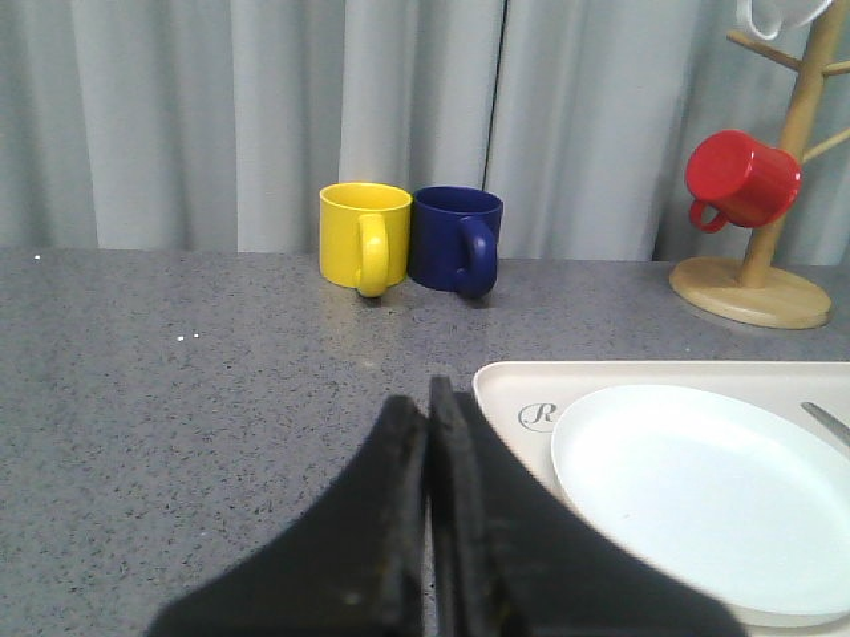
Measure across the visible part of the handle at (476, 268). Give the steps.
Real size ≈ 7.2 cm
Endpoints: (474, 298), (480, 220)
Size in pixels = √((480 − 474)² + (298 − 220)²) = 78 px
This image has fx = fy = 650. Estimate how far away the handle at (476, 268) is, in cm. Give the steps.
Distance = focal length × real size / size in pixels = 650 × 7.2 / 78 = 60.0 cm
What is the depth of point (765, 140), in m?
0.697
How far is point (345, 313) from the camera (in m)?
0.572
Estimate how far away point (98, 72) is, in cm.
59.6
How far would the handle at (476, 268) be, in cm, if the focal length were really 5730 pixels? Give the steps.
Distance = focal length × real size / size in pixels = 5730 × 7.2 / 78 = 528.9 cm
